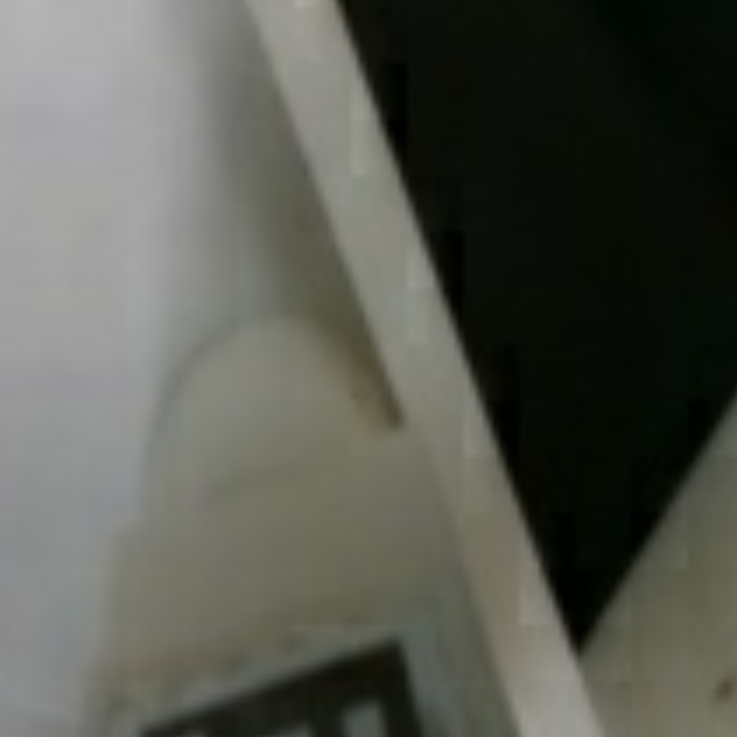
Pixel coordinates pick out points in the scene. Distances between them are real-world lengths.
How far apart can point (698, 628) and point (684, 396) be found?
15 mm

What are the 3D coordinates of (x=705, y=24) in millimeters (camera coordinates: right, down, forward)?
(35, -20, 122)

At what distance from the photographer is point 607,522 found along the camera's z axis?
13.4cm

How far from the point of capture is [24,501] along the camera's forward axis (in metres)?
0.137

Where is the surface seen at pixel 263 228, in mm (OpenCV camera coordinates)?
(-12, -9, 130)

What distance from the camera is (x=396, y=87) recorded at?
126 mm

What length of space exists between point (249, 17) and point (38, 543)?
0.047m

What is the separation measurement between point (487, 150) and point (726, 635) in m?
0.038

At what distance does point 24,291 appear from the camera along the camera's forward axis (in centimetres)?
13.1

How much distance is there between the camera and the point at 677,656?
0.126 m

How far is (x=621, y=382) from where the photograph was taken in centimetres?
13.1

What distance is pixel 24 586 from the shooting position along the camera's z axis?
139 millimetres

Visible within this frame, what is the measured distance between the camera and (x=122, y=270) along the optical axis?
0.429 feet

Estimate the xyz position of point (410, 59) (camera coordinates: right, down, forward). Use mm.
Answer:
(5, -19, 124)

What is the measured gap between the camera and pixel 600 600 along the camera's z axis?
0.136 m
